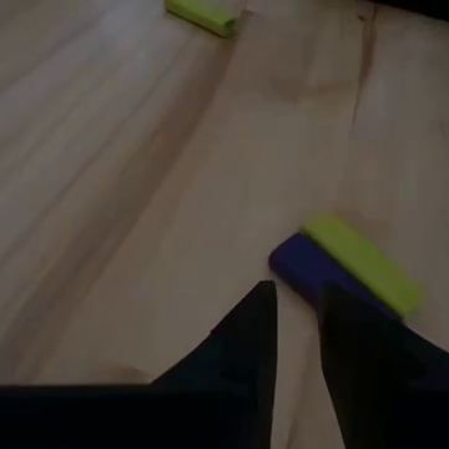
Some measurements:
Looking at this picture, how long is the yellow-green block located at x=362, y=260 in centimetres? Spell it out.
seven centimetres
